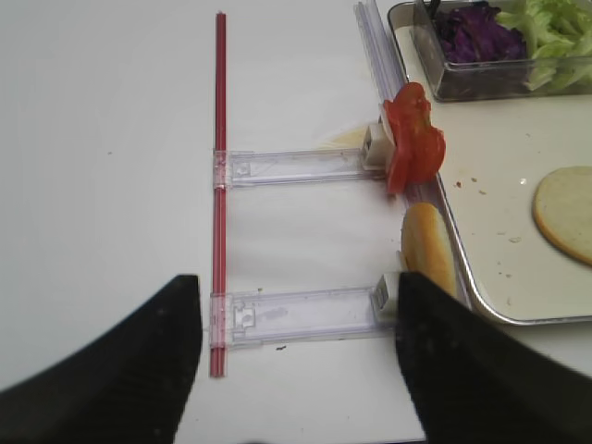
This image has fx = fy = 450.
- the tray at column 504, row 143 depth (from camera): 42.7cm
- the red strip z distance from camera: 35.5cm
- lateral gap to the tray at column 504, row 143: right by 19.6cm
- gripper lateral delta to the red strip: left by 6.0cm
